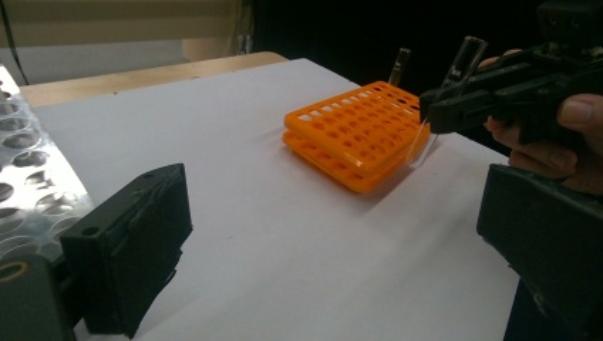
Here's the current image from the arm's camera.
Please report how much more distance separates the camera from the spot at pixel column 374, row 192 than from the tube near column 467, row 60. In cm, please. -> Depth difference is 13.8 centimeters.
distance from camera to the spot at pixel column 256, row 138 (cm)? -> 39.4 centimeters, roughly.
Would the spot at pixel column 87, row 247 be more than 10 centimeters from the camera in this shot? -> no
